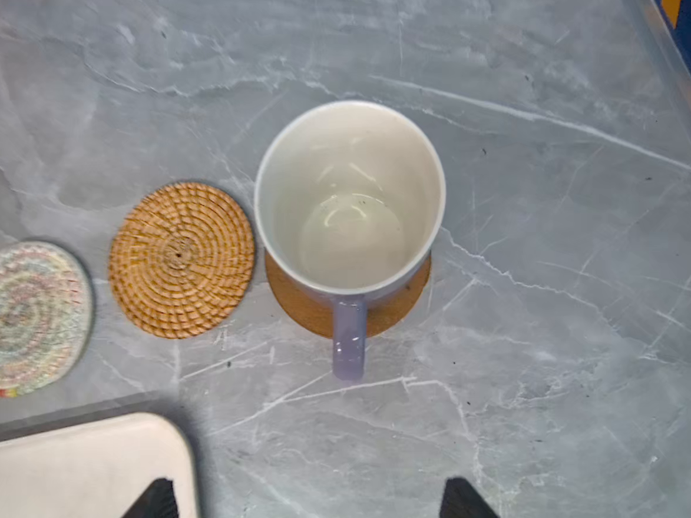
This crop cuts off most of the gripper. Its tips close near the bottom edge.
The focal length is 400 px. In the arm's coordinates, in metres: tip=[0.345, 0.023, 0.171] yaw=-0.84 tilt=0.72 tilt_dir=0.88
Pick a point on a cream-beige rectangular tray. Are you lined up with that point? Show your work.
Cream-beige rectangular tray: pixel (32, 498)
Going straight down, the gripper lands at: (344, 422)
Offset right in the picture: about -0.204 m
Offset up in the picture: about -0.046 m
Picture right, in the arm's axes = (cos(yaw), sin(yaw)) = (cos(-0.84), sin(-0.84)) = (0.667, -0.745)
Picture up, in the arm's axes = (-sin(yaw), cos(yaw)) = (0.745, 0.667)
Move = offset right * picture right + offset up * picture up = -0.204 * (0.667, -0.745) + (-0.046) * (0.745, 0.667) = (-0.170, 0.121) m
Target = tip + move = (0.345, 0.023) + (-0.170, 0.121) = (0.175, 0.144) m
Distance to move = sqrt((-0.170)^2 + 0.121^2) = 0.209 m
Lined up (within 0.02 m)? 0.209 >= 0.02, so no
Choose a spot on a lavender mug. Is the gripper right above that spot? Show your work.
Lavender mug: pixel (350, 206)
Going straight down, the gripper lands at: (344, 422)
Offset right in the picture: about 0.007 m
Offset up in the picture: about 0.126 m
Picture right, in the arm's axes = (cos(yaw), sin(yaw)) = (cos(-0.84), sin(-0.84)) = (0.667, -0.745)
Picture up, in the arm's axes = (-sin(yaw), cos(yaw)) = (0.745, 0.667)
Move = offset right * picture right + offset up * picture up = 0.007 * (0.667, -0.745) + 0.126 * (0.745, 0.667) = (0.099, 0.079) m
Target = tip + move = (0.345, 0.023) + (0.099, 0.079) = (0.444, 0.102) m
Distance to move = sqrt(0.099^2 + 0.079^2) = 0.127 m
Lined up (within 0.02 m)? 0.127 >= 0.02, so no
